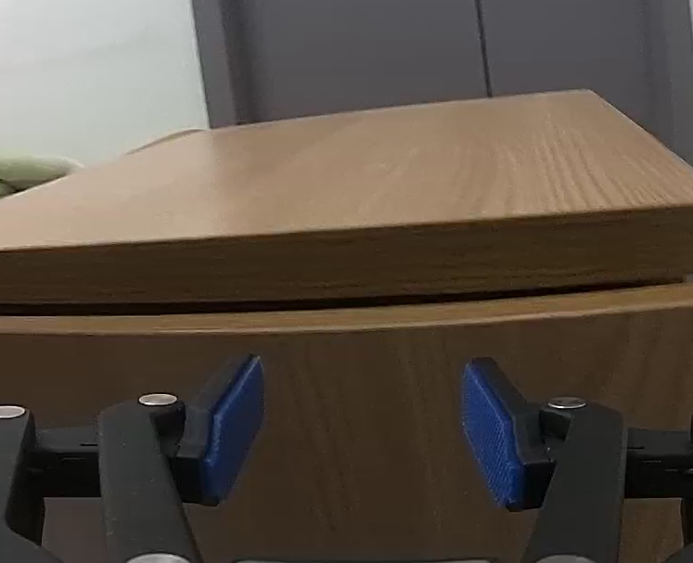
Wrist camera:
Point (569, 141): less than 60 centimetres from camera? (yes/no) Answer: Yes.
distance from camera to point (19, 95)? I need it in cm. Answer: 136.5 centimetres.
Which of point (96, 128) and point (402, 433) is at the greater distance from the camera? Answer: Point (96, 128).
